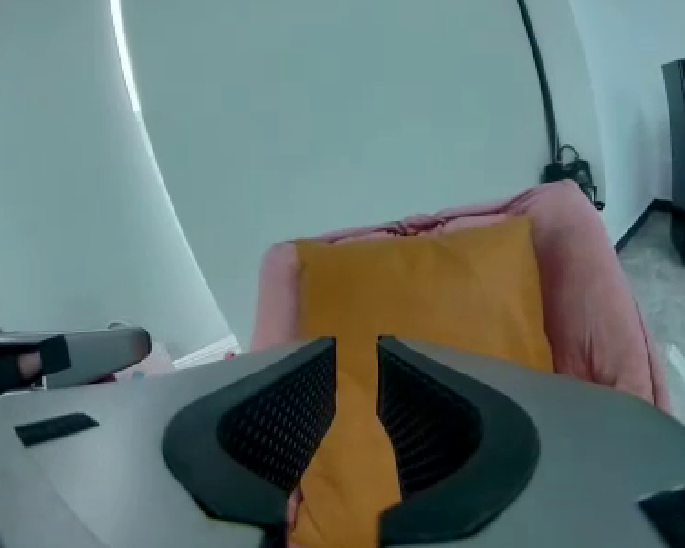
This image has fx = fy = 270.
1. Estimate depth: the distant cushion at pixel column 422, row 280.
0.360 meters
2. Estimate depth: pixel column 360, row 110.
0.765 meters
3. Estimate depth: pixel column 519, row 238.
0.351 meters
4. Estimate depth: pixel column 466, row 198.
1.018 meters
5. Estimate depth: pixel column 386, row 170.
0.869 meters
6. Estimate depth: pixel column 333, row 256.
0.427 meters
